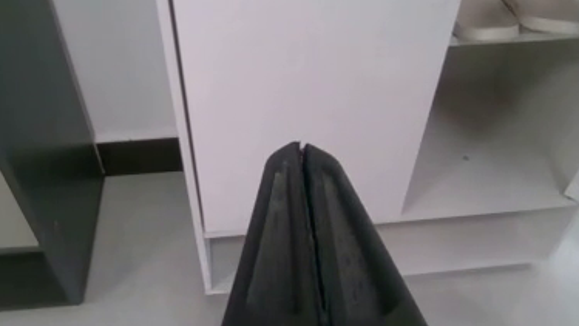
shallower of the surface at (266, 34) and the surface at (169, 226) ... the surface at (266, 34)
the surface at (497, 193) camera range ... 685 mm
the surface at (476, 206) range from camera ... 671 mm
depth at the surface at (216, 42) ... 431 mm
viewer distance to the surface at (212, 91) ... 465 mm
